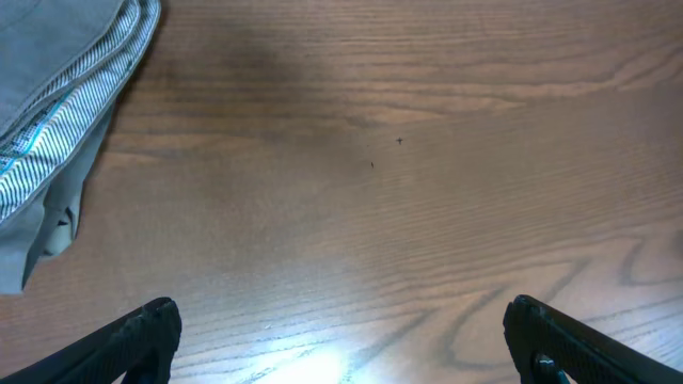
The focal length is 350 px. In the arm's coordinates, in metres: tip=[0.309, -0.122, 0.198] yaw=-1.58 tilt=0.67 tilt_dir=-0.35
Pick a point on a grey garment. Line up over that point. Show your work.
Grey garment: pixel (32, 234)
Going straight down, the gripper lands at: (278, 272)
Gap right in the picture: about -0.146 m
Gap up in the picture: about 0.025 m
Picture right, in the arm's axes = (cos(yaw), sin(yaw)) = (cos(-1.58), sin(-1.58)) = (-0.009, -1.000)
Picture up, in the arm's axes = (-sin(yaw), cos(yaw)) = (1.000, -0.009)
Move = gap right * picture right + gap up * picture up = -0.146 * (-0.009, -1.000) + 0.025 * (1.000, -0.009) = (0.026, 0.146) m
Goal = tip + move = (0.309, -0.122) + (0.026, 0.146) = (0.335, 0.024) m
Length of the move = sqrt(0.026^2 + 0.146^2) = 0.148 m
Lined up already (within 0.02 m)? 0.148 >= 0.02, so no
